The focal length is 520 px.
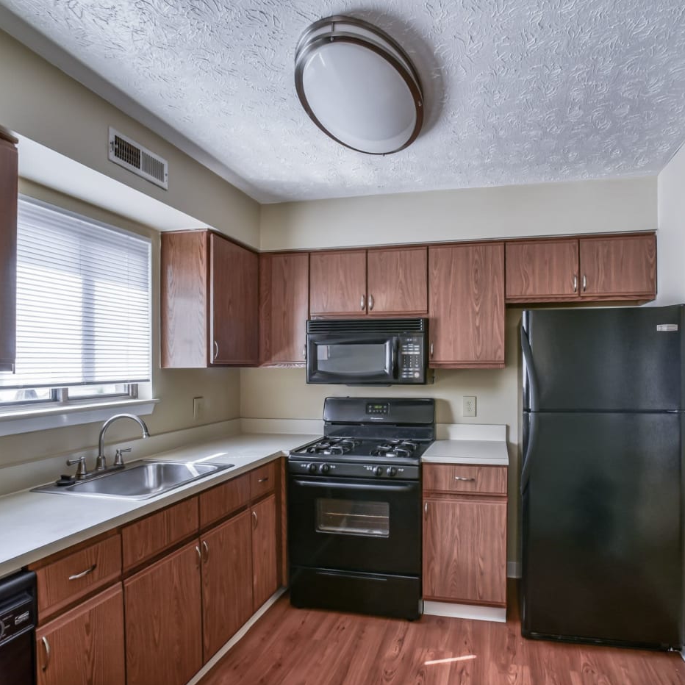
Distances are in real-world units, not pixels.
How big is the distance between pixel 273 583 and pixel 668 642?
1.96 m

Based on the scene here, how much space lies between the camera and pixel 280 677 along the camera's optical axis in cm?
229

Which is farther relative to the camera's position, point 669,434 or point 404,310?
point 404,310

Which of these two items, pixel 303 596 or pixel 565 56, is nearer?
pixel 565 56

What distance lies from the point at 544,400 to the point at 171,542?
71.4 inches

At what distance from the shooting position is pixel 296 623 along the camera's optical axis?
2.74m

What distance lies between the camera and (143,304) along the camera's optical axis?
2805 mm

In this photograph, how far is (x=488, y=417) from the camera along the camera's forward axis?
10.9 ft

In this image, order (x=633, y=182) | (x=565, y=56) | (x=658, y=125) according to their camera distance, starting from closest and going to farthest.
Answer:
(x=565, y=56)
(x=658, y=125)
(x=633, y=182)

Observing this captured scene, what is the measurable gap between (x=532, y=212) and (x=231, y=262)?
69.0 inches

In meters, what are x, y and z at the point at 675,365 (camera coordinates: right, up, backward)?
(1.56, -0.11, -2.45)

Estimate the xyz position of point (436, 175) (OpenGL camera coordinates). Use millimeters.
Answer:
(515, 911, -2851)

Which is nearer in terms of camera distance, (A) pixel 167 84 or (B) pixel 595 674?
(A) pixel 167 84

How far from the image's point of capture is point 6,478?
6.47 feet

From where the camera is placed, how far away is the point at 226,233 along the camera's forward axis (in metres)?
2.96

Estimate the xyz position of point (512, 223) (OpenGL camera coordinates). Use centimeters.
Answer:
(98, 68, -300)

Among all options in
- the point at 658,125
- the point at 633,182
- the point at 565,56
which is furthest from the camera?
the point at 633,182

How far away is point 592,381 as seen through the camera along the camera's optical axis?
253cm

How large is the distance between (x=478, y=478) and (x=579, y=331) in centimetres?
90

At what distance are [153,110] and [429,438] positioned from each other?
7.65 ft

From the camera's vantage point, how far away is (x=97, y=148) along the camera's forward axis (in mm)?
1957

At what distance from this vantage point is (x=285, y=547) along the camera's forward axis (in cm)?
295

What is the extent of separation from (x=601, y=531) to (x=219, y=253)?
2420 mm
